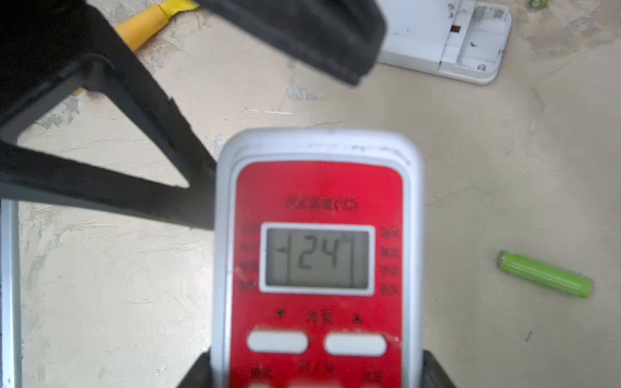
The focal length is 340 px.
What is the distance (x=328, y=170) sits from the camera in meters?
0.09

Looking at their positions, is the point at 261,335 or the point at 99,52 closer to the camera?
the point at 261,335

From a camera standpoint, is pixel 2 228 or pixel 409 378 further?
pixel 2 228

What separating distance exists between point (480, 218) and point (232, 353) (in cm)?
17.4

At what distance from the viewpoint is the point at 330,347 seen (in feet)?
0.27

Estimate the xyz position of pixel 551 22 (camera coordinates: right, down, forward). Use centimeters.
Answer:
(16.9, -11.2, 23.2)

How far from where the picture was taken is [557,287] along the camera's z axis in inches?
7.17

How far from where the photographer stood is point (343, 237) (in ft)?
0.28

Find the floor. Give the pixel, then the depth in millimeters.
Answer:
[619,383], 171 millimeters

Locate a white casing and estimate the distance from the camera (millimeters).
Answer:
(442, 35), 226 millimeters

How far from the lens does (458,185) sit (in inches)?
8.42

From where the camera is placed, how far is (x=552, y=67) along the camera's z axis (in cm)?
22.3

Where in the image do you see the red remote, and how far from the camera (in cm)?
[319, 252], 8.4 cm

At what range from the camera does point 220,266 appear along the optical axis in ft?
0.28

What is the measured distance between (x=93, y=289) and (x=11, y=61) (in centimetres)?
19.7

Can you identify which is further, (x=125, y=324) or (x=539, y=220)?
(x=125, y=324)

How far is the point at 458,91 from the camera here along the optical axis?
0.761 feet

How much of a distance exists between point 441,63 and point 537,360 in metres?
0.17

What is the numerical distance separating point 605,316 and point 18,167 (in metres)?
0.26

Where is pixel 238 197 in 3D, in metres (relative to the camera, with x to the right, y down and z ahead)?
(-0.018, 0.001, 0.085)
